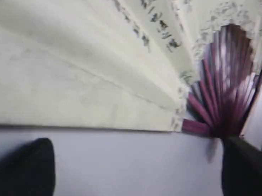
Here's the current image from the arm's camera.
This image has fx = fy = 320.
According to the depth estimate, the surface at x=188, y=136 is 268 mm from the camera.
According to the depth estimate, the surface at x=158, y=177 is 227 mm from the camera.
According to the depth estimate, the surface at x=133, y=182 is 196 mm from the camera.
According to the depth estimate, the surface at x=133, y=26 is 160 mm from the camera.
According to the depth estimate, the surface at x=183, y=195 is 280 mm from the camera.
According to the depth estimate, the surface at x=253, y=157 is 100 mm from the camera.
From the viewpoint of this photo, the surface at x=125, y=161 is 184 mm away.
